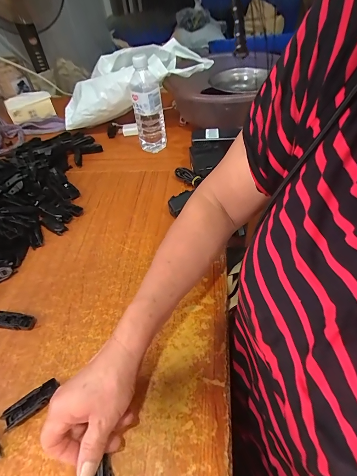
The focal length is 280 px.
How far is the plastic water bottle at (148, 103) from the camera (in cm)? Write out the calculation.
Edges: (138, 54), (156, 153)
Real size ≈ 23.6 cm
Size in the image = √((156 − 138)² + (153 − 54)²) = 101 px
Depth = focal length × real size / size in the image = 280 × 23.6 / 101 = 65.4 cm
